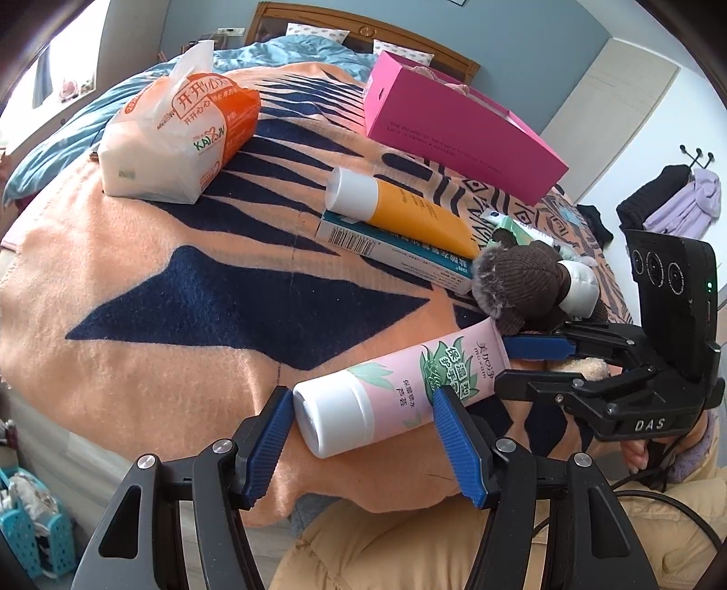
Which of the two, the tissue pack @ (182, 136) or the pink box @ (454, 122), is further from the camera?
the pink box

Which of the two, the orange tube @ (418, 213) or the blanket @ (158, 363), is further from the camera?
the orange tube

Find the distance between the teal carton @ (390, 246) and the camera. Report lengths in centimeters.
about 17.6 cm

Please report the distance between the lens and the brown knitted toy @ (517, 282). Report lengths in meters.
about 0.166 m

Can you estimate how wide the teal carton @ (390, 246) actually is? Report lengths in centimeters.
about 2.2 cm

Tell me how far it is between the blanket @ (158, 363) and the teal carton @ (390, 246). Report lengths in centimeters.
about 15.0 cm

